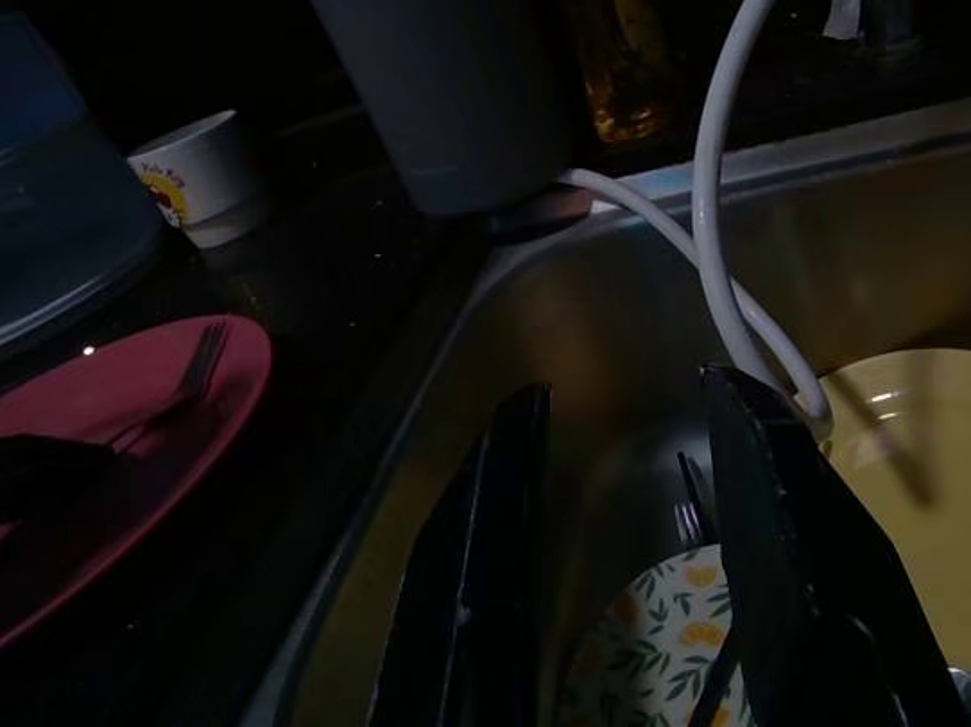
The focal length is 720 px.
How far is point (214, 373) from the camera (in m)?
0.336
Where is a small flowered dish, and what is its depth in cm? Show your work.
Location: (651, 663)
Edge pixels: (600, 619), (708, 666)
Size in pixels = sqrt((708 - 600)^2 + (666 - 619)^2) = 118 px
Actual size: about 6.3 cm
Distance from the camera = focal length * actual size / size in pixels = 720 * 6.3 / 118 = 38.4 cm
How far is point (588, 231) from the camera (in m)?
0.411
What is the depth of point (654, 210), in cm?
39.0
